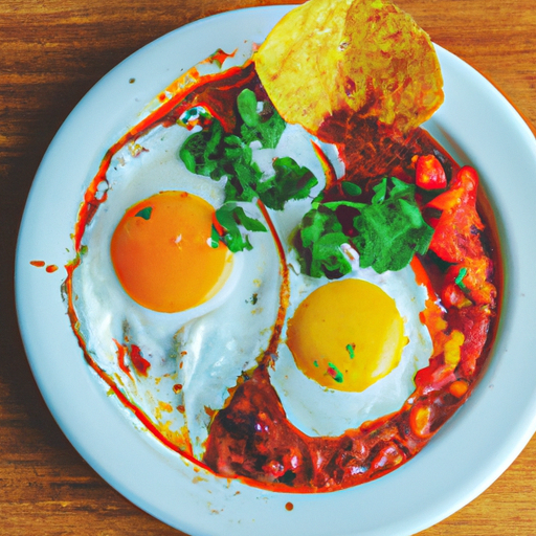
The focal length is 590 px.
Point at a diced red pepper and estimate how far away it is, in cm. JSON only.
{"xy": [458, 219], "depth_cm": 21.8}
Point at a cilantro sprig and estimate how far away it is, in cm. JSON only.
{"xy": [244, 169], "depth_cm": 22.0}
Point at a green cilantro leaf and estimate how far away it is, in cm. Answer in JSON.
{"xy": [391, 228], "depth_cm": 21.5}
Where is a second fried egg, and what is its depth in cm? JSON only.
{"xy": [350, 349], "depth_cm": 20.9}
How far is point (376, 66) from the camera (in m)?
0.219
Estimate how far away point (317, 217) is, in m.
0.221
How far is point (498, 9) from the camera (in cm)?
22.7
